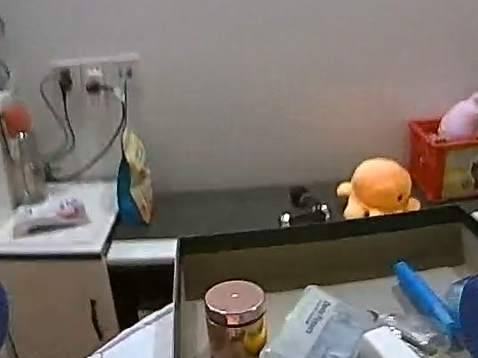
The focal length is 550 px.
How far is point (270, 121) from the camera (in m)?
1.475
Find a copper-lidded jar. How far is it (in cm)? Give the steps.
Pixel: (234, 307)
Edges: (206, 326), (265, 324)
Size in the image = sqrt((265 - 206)^2 + (326 - 324)^2) = 59 px
Real size: about 4.3 cm
Distance from the camera = focal length * real size / size in the image = 550 * 4.3 / 59 = 40.1 cm
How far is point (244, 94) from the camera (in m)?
1.456
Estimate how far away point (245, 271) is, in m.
0.483
